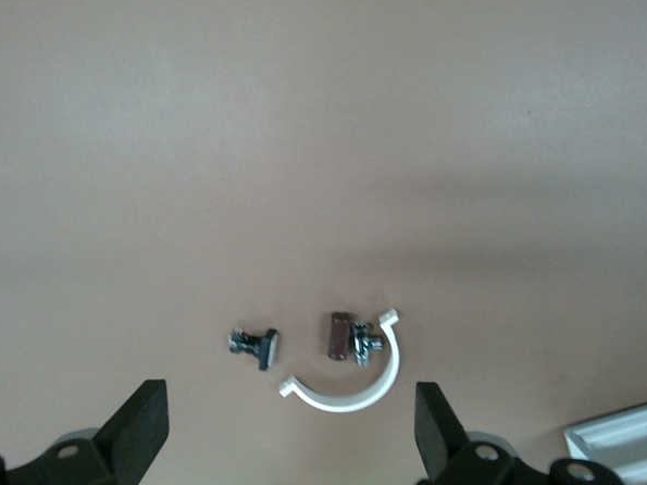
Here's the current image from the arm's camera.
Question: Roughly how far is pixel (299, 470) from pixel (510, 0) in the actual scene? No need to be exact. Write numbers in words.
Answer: Twenty-eight inches

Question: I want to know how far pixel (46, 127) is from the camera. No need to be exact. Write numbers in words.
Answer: Twenty-one inches

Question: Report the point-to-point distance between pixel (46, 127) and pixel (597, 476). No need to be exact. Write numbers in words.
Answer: Twenty-five inches

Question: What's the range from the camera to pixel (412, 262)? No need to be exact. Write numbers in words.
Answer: Twenty-two inches

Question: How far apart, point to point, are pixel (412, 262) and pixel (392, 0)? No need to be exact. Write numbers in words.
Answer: Thirteen inches

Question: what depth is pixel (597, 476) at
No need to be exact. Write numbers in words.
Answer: Four inches

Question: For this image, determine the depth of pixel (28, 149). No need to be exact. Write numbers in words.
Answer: Twenty-one inches

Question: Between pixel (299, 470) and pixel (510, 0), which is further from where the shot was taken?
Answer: Pixel (299, 470)

